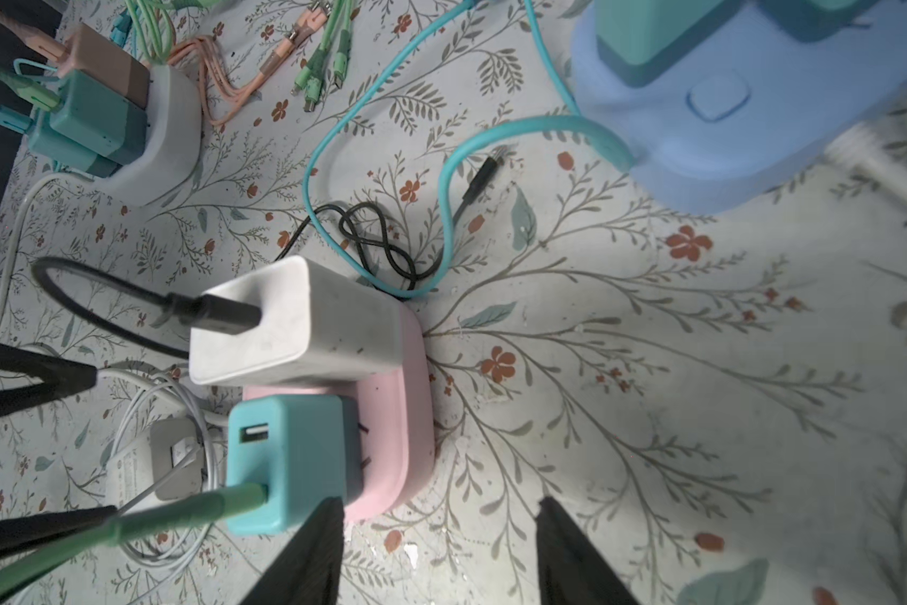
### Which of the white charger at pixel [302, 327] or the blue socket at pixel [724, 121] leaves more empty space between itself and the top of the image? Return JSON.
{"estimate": "the white charger"}

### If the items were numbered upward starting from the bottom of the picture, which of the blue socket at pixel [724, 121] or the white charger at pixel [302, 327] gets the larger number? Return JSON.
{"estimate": "the blue socket"}

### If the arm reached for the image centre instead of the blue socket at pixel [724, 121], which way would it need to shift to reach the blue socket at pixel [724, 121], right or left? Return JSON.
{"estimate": "right"}

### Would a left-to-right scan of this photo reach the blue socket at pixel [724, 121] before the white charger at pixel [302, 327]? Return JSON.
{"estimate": "no"}

